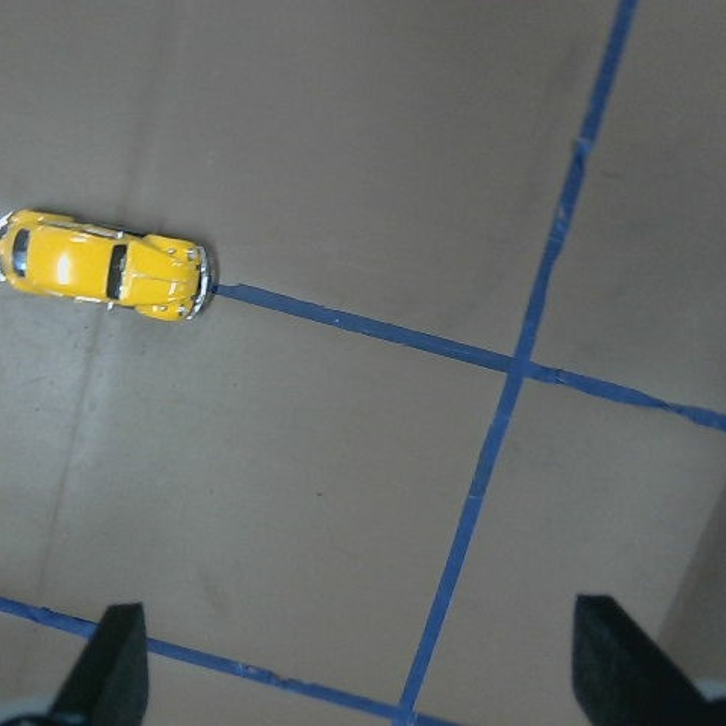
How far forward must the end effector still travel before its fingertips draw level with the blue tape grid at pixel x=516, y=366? 26.8 cm ahead.
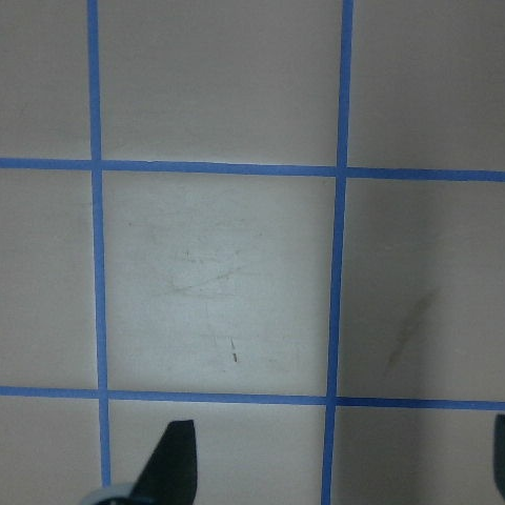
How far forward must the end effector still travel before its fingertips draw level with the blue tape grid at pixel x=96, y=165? 33.5 cm ahead.
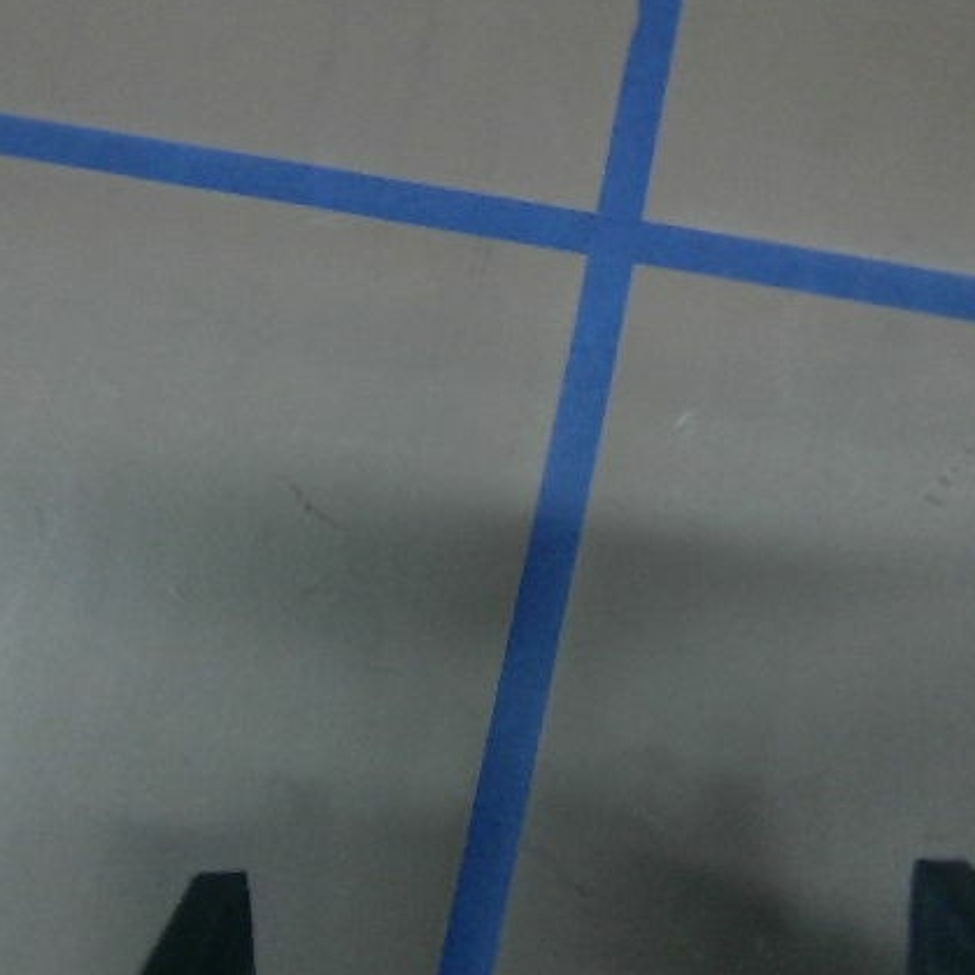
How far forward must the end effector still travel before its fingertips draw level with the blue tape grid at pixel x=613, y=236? 8.6 cm ahead.
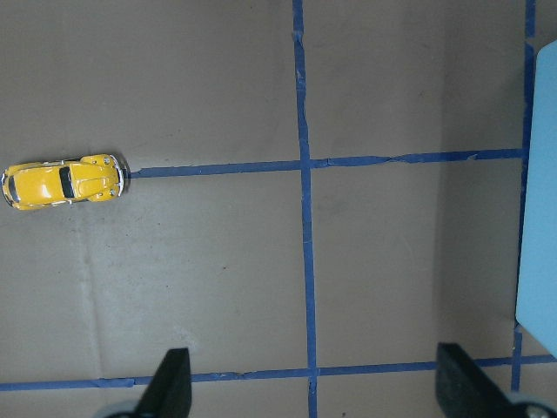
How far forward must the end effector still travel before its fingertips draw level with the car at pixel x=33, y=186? 24.2 cm ahead.
